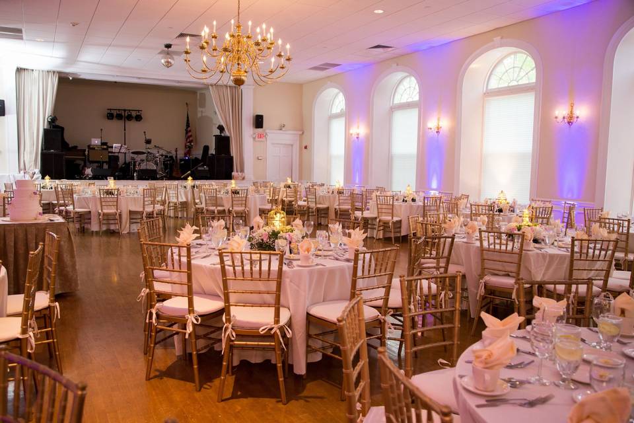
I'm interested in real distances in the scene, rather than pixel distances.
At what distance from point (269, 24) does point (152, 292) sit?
297 inches

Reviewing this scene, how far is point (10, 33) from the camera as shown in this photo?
10836 millimetres

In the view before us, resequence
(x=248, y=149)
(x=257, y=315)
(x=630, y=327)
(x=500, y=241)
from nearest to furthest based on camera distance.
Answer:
(x=630, y=327)
(x=257, y=315)
(x=500, y=241)
(x=248, y=149)

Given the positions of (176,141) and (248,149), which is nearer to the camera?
(248,149)

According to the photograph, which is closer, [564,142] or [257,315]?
[257,315]

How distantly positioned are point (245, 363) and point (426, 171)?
930 centimetres

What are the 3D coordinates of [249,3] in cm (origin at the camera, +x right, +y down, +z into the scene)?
(-115, -357, 863)

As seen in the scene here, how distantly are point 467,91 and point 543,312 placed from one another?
32.2 feet

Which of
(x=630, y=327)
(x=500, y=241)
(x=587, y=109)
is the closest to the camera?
(x=630, y=327)

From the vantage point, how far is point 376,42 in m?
11.6

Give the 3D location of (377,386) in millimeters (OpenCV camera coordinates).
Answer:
(444, 1283, 3691)

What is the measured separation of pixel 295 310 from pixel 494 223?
13.2ft

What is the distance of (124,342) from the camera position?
14.7ft

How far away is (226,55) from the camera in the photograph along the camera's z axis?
761 centimetres

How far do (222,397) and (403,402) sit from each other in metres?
2.23

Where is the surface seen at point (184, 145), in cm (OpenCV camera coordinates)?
(-566, -281, 2148)

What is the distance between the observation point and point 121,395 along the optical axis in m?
3.49

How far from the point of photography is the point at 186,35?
11.0m

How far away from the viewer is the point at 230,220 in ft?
38.2

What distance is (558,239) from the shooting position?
18.7 feet

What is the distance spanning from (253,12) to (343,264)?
670cm

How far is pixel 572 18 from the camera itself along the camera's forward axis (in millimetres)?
9070
